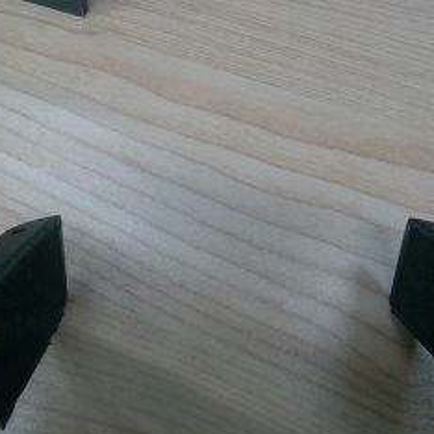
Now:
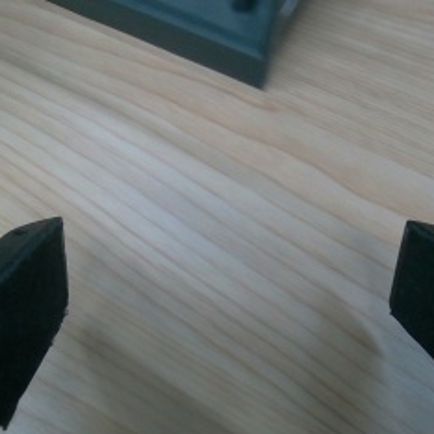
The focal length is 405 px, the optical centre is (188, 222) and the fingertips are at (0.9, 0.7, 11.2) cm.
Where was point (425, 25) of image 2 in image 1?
out of view
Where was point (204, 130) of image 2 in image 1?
[23, 61]
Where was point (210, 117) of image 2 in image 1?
[29, 48]
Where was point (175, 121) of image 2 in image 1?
out of view
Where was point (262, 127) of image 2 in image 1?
[81, 51]
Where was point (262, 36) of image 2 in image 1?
out of view
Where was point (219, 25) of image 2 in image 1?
out of view
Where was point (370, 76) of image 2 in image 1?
out of view
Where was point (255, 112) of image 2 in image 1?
[74, 38]
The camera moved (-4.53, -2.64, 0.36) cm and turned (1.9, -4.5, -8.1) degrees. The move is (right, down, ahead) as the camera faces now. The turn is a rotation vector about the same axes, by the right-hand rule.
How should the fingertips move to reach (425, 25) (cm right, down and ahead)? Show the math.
Same point in image 1: out of view, so can't triangulate
Depth ~ 17.3 cm
Right of the camera ~ 10.3 cm
Down from the camera ~ -8.5 cm
From the fingertips = (right, down, depth) - fingertips = (10.3, -8.5, 17.3) - (0.9, 0.7, 11.2) = (9.4, -9.2, 6.1) cm
Would closing now pinch that exact spot? no
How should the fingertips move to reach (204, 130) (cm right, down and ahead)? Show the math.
Same point in image 1: (23, 61)
Lens distortion: small
Without the rotation = (23, 61) rotated by (-1.9, 4.5, 8.1) degrees = (83, 62)
Parallax in x = 83 - 204 = -121 px
Pixels from centre = 83 - 188 = -105 px
Depth = (focal length * move right - pixels from centre * move ahead) / parallax = (405 * (-4.53) - (-105) * 0.36) / (-121) = (-1834.65 - (-37.8)) / (-121) = -1796.85 / (-121) = 14.8 cm
Right of the camera = (x - centre x) * depth / focal length = (204 - 188) * 14.8 / 405 = 0.6 cm
Down from the camera = (y - centre y) * depth / focal length = (130 - 222) * 14.8 / 405 = -3.4 cm
From the fingertips = (right, down, depth) - fingertips = (0.6, -3.4, 14.8) - (0.9, 0.7, 11.2) = (-0.3, -4.1, 3.6) cm
Would closing now pinch that exact spot? no
